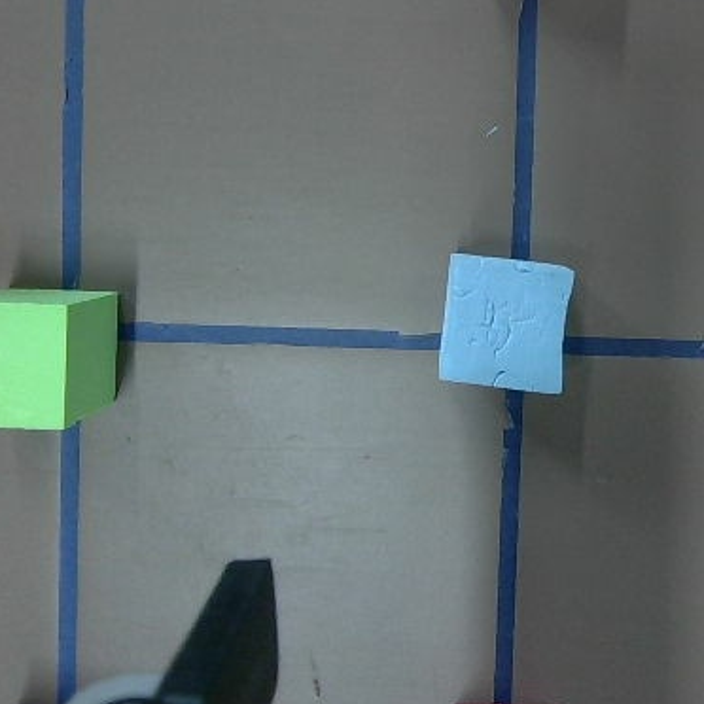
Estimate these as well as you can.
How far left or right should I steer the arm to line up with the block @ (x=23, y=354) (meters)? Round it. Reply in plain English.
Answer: I need to move sideways to line up with the block @ (x=23, y=354), and the move is 0.22m to the left.
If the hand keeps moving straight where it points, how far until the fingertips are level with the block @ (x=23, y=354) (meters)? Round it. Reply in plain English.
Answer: The approach depth from the fingertips to the block @ (x=23, y=354) is about 0.25m.
